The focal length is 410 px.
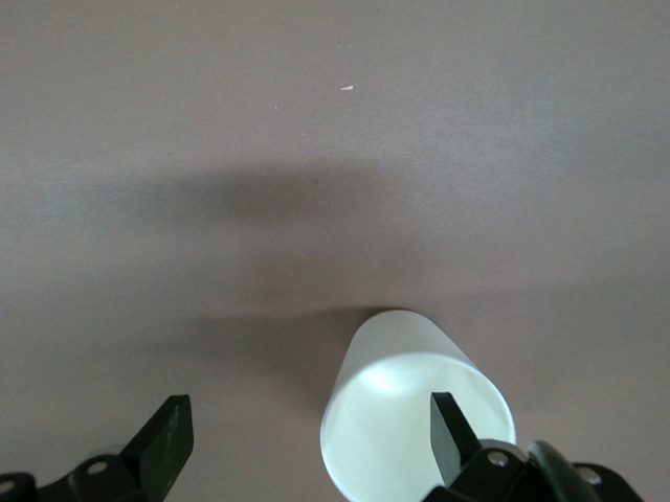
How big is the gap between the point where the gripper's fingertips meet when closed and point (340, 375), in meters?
0.020

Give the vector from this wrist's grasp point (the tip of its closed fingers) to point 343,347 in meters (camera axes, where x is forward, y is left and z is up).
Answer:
(0.073, -0.014, 0.004)

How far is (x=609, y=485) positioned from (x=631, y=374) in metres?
0.177

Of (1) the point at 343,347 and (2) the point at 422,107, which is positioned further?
(1) the point at 343,347

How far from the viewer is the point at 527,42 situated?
0.663ft

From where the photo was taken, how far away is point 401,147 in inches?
8.45

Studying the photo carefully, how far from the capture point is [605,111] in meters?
0.206

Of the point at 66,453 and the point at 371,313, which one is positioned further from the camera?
the point at 66,453

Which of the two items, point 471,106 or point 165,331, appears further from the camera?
point 165,331

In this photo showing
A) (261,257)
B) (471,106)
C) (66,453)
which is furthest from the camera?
(66,453)

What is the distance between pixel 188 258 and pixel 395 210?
0.394ft

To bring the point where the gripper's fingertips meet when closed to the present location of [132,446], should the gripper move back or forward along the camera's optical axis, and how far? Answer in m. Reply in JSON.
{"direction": "back", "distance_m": 0.049}

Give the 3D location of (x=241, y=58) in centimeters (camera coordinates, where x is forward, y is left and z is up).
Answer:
(21.1, 5.0, 10.2)

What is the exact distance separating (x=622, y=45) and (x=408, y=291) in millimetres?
164

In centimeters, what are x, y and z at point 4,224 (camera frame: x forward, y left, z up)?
(23.5, 19.5, 1.7)

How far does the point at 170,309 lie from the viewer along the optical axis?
0.239m

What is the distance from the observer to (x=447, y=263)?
0.737 feet

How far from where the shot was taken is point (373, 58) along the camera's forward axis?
0.207 meters

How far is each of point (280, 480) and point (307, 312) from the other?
0.377 ft

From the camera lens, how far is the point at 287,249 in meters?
0.228

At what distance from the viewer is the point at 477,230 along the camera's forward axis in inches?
8.68

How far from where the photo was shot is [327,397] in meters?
0.244

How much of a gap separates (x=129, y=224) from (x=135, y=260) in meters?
0.021

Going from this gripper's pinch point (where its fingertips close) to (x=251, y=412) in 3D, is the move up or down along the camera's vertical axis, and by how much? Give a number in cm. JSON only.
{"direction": "down", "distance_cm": 3.9}

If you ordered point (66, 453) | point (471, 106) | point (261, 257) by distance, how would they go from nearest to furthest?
point (471, 106), point (261, 257), point (66, 453)

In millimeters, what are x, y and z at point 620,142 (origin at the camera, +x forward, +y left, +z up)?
(208, -147, 57)

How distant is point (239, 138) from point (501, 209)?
147 mm
